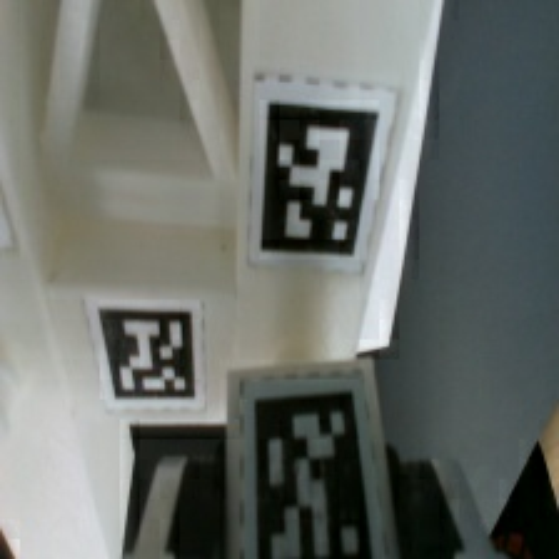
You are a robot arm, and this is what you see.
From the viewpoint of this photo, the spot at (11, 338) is 90 mm away.
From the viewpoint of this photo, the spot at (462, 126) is 196 mm away.
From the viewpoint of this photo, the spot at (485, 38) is 177 mm away.
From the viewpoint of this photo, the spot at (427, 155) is 202 mm away.
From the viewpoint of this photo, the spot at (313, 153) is 77 mm away.
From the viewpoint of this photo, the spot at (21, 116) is 73 mm away.
